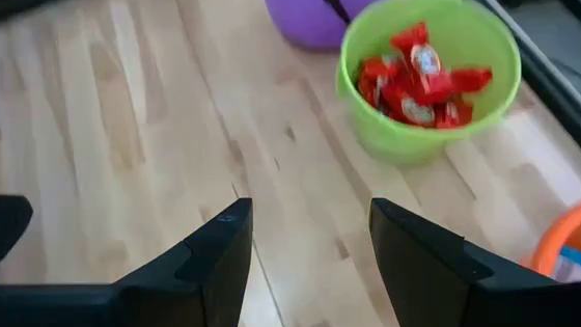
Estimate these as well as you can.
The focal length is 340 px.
From the green bucket located at (430,73) to the surface at (3,52) it is 23.3 inches.
The camera sees the green bucket located at (430,73) at a depth of 12.2 inches.
Of the two, the surface at (343,108) and the surface at (3,52), the farther is the surface at (3,52).
